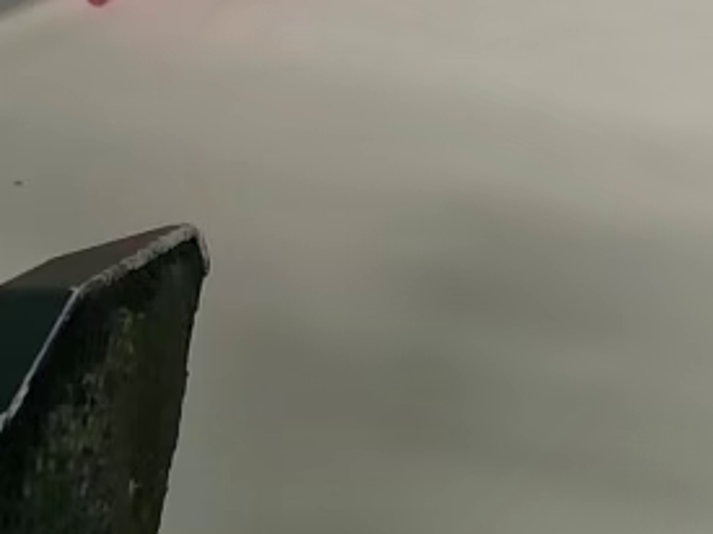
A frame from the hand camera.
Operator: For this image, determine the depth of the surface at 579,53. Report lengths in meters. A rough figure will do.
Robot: 0.20
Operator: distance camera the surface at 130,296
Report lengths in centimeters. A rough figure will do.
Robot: 8
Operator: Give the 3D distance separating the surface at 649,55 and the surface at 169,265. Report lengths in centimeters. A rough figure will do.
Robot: 14
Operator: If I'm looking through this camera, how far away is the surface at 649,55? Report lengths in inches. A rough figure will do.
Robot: 8
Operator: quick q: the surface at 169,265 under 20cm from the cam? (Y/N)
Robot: Y
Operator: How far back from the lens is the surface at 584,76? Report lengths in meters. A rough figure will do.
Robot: 0.20
